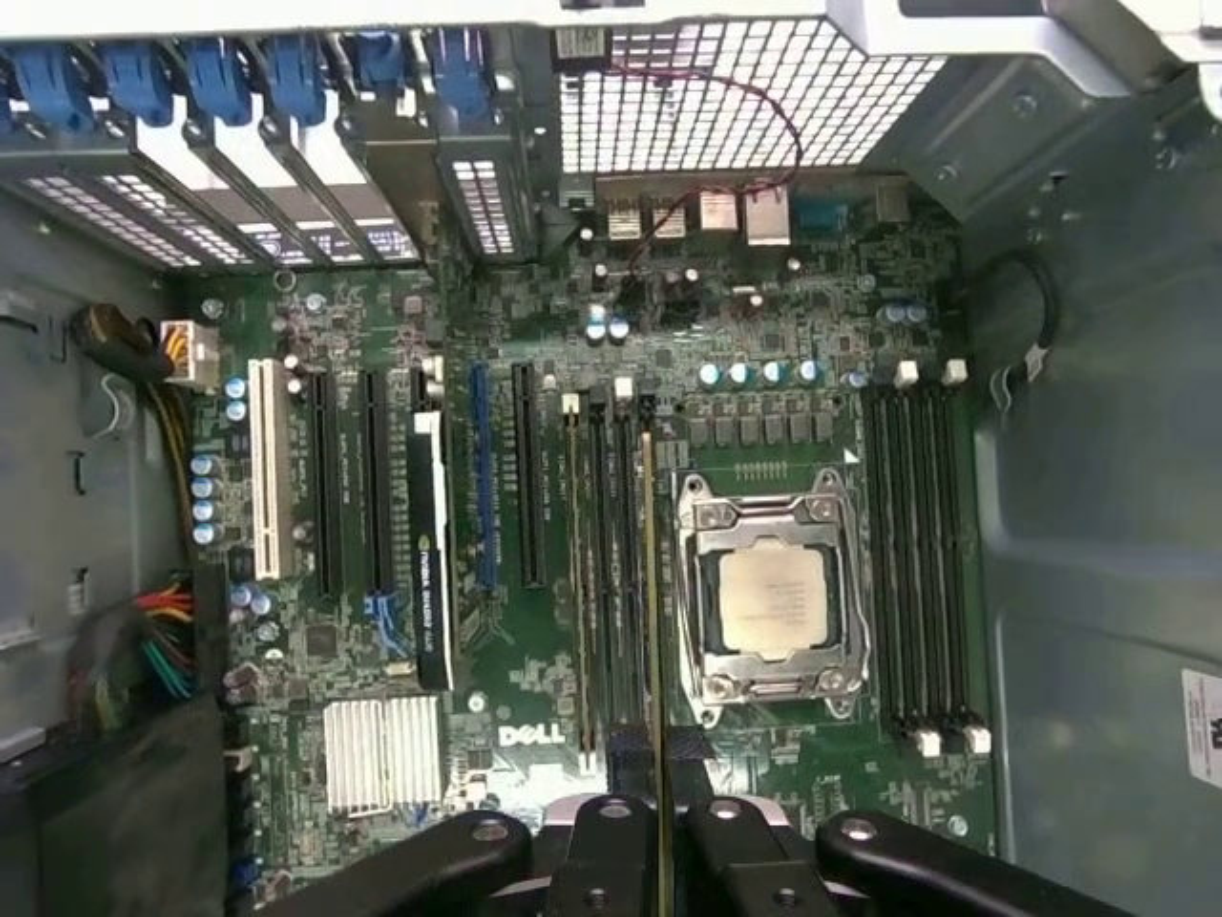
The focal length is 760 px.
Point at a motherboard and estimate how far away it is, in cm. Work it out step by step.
Location: (524, 514)
Edges: (230, 576), (974, 526)
Size in the image = √((974 − 230)² + (576 − 526)²) = 746 px
True size ≈ 30.5 cm
Distance from the camera = focal length × true size ÷ size in the image = 760 × 30.5 ÷ 746 = 31.1 cm
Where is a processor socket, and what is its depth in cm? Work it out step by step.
Location: (774, 629)
Edges: (765, 498), (777, 700)
Size in the image = √((777 − 765)² + (700 − 498)²) = 202 px
True size ≈ 8.2 cm
Distance from the camera = focal length × true size ÷ size in the image = 760 × 8.2 ÷ 202 = 30.9 cm
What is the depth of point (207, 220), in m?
0.250
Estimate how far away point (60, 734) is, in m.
0.222
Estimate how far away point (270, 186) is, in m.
0.229
